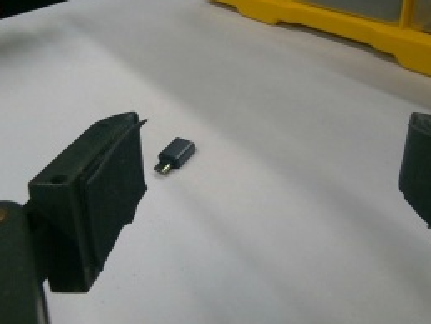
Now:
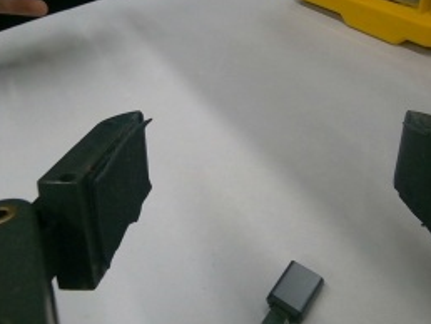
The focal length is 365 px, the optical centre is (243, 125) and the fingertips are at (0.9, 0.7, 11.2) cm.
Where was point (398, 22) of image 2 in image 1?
[271, 7]
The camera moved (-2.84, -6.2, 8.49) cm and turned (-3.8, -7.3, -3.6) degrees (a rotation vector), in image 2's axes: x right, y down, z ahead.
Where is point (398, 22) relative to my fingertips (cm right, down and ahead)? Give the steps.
Match in image 1: (271, 7)
Lens distortion: small
With the camera's turn undone = (271, 7) rotated by (3.8, 7.3, 3.6) degrees = (328, -19)
Parallax in x = 328 - 398 = -70 px
Pixels from centre = 328 - 243 = 85 px
Depth = (focal length × move right - pixels from centre × move ahead) / parallax = (365 × (-2.84) - 85 × 8.49) / (-70) = (-1036.6 - 721.65) / (-70) = -1758.25 / (-70) = 25.1 cm
Right of the camera = (x - centre x) × depth / focal length = (398 - 243) × 25.1 / 365 = 10.7 cm
Down from the camera = (y - centre y) × depth / focal length = (22 - 125) × 25.1 / 365 = -7.1 cm
From the fingertips = (right, down, depth) - fingertips = (10.7, -7.1, 25.1) - (0.9, 0.7, 11.2) = (9.8, -7.8, 13.9) cm
Between the fingers? no
